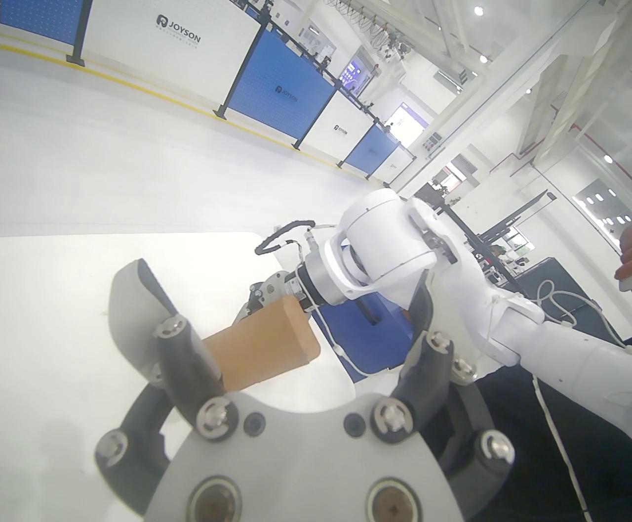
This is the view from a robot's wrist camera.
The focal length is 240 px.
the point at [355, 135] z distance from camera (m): 4.3
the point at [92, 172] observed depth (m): 1.3
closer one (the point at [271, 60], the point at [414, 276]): point at [414, 276]
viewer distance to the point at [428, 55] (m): 4.7
